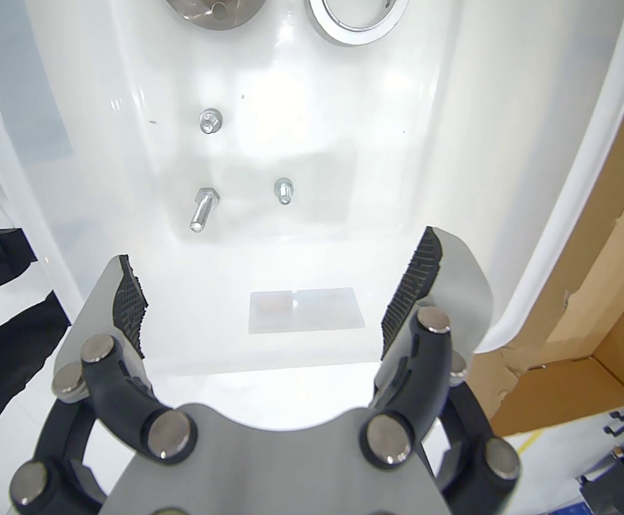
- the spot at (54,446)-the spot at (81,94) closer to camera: the spot at (54,446)
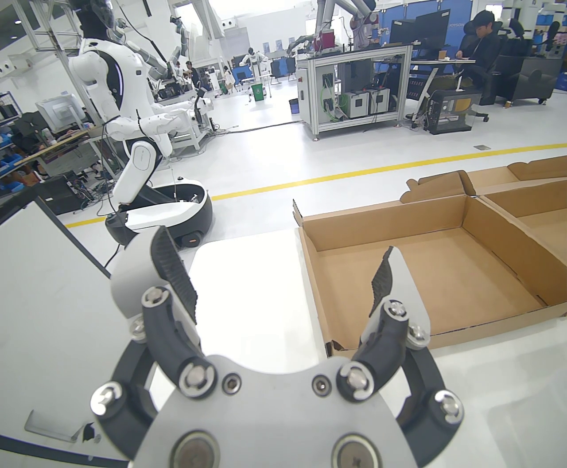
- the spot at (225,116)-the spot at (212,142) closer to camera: the spot at (212,142)
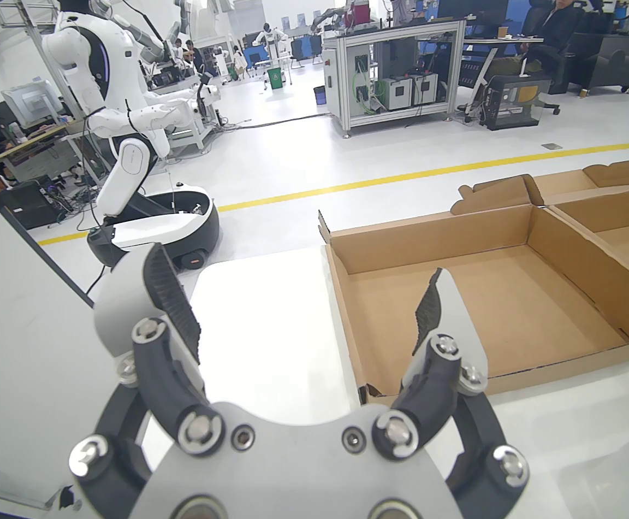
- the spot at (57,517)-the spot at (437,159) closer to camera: the spot at (57,517)
